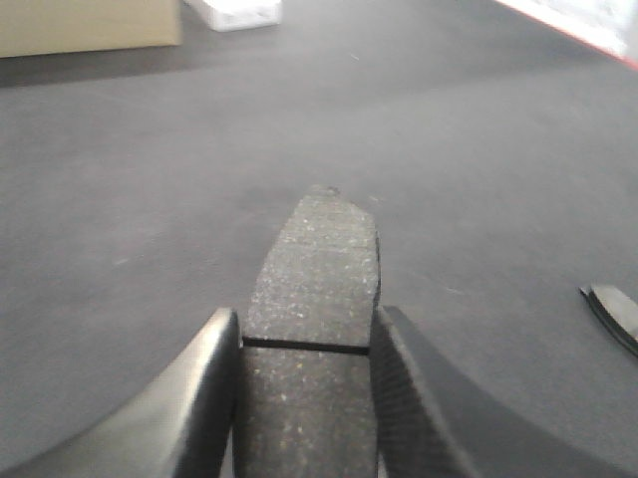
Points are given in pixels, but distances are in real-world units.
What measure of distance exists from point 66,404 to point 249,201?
272 mm

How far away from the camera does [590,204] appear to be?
568 millimetres

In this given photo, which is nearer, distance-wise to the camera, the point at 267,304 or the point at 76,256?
the point at 267,304

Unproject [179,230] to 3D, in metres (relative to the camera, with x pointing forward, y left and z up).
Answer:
(0.519, 0.133, -0.014)

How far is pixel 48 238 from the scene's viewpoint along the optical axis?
1.667ft

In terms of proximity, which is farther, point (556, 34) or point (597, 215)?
point (556, 34)

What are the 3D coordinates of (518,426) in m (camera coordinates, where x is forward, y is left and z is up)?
(0.077, -0.033, -0.033)

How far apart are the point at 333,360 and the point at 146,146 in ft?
1.923

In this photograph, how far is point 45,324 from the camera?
0.425 m

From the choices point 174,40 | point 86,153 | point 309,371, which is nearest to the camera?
point 309,371

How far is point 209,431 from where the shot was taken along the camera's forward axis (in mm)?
87

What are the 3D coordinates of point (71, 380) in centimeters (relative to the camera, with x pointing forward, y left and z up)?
(38.5, 18.2, -12.7)

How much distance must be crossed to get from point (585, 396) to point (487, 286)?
121 mm

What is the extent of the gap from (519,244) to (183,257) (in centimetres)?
34.4

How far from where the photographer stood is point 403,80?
32.44 inches

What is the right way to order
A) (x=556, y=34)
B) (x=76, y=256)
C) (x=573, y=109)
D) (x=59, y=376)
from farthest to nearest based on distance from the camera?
(x=556, y=34)
(x=573, y=109)
(x=76, y=256)
(x=59, y=376)

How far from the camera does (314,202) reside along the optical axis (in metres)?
0.156

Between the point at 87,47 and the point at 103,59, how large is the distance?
0.044 metres

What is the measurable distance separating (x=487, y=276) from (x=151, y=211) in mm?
359

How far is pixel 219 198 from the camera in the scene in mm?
564

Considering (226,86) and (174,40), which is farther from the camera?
(174,40)

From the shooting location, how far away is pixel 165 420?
77 millimetres

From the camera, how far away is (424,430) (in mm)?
77
